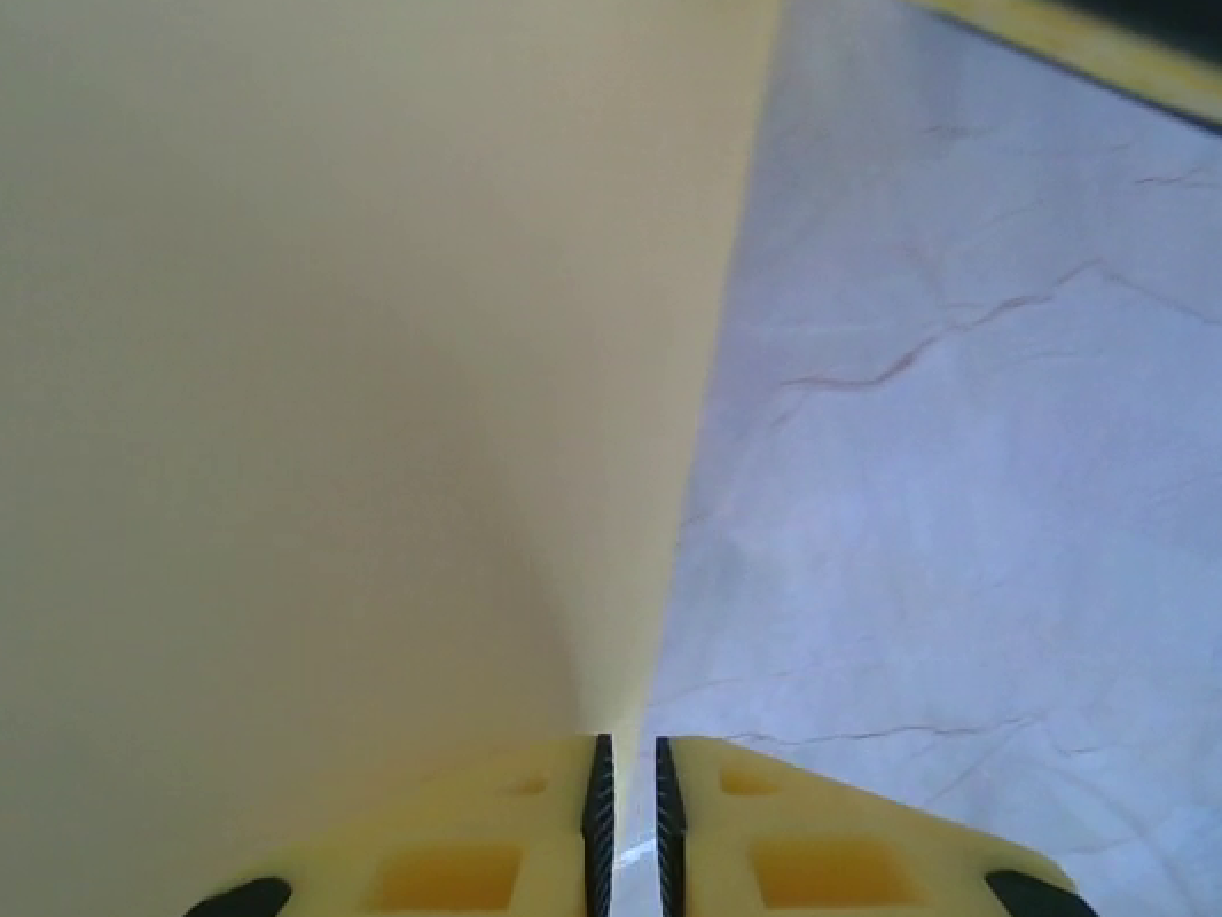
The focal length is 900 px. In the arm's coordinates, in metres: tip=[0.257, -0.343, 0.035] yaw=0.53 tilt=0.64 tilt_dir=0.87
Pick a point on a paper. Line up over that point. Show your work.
Paper: pixel (251, 347)
Where the gripper would land: (549, 709)
Gap right in the image ≈ -0.029 m
Gap up in the image ≈ 0.046 m
Image right, in the arm's axes = (cos(yaw), sin(yaw)) = (cos(0.53), sin(0.53)) = (0.863, 0.506)
Image up, in the arm's axes = (-sin(yaw), cos(yaw)) = (-0.506, 0.863)
Move = gap right * image right + gap up * image up = -0.029 * (0.863, 0.506) + 0.046 * (-0.506, 0.863) = (-0.048, 0.025) m
Goal = tip + move = (0.257, -0.343) + (-0.048, 0.025) = (0.209, -0.318) m
Distance to move = sqrt((-0.048)^2 + 0.025^2) = 0.054 m
Lined up before the move (within 0.02 m)? 0.054 >= 0.02, so no
